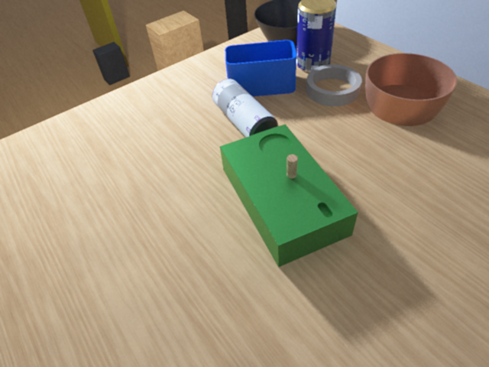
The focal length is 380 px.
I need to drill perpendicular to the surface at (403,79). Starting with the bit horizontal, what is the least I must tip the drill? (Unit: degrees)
16
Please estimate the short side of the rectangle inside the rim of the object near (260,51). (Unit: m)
0.062
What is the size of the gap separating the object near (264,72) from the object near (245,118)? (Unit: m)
0.005
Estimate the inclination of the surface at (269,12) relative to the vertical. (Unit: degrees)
24
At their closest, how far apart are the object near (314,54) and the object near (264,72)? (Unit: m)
0.022
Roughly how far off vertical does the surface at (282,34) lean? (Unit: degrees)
23
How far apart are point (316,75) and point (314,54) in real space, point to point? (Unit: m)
0.039
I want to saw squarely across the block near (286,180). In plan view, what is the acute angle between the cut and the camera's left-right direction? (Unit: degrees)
19
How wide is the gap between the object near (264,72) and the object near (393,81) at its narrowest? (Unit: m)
0.119
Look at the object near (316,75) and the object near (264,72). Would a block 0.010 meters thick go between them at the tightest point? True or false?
True
